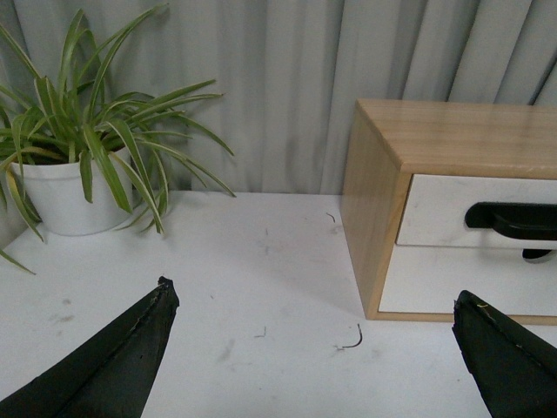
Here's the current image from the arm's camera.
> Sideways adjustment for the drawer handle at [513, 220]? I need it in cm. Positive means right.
+21.6
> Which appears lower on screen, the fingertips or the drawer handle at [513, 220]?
The fingertips
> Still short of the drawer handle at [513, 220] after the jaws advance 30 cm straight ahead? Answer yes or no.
No
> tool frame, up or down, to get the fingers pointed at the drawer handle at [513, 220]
down
